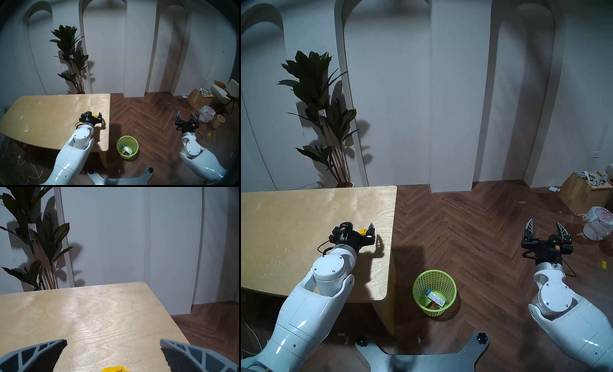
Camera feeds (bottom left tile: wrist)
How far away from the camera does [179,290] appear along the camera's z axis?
154.3cm

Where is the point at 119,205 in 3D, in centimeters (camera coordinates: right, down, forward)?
(0.2, -71.8, 144.1)

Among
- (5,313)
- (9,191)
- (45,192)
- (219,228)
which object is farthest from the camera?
(219,228)

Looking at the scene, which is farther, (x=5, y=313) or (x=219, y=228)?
(x=219, y=228)

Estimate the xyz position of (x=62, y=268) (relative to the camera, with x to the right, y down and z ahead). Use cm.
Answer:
(-54.3, -11.1, 138.2)

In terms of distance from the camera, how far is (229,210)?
5.004ft

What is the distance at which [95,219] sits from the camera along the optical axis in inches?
57.55

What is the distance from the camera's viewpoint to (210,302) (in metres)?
1.83

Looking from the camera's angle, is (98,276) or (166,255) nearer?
(166,255)

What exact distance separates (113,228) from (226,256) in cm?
136.3

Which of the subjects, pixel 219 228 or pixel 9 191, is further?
pixel 219 228

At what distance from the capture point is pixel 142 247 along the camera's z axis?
1572 mm

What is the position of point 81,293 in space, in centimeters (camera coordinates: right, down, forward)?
(-10.4, 3.6, 39.9)

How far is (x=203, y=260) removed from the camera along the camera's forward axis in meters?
1.67

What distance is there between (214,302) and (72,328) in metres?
2.09

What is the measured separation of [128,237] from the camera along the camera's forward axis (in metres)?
1.53

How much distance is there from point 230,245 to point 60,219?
1864 millimetres

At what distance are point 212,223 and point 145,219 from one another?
30.02 inches

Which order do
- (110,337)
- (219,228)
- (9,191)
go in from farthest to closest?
1. (219,228)
2. (9,191)
3. (110,337)

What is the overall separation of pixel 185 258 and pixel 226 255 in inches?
26.21

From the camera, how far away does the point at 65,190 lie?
53.60 inches

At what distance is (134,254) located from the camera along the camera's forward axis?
1.59 m

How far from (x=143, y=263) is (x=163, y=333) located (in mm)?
1438
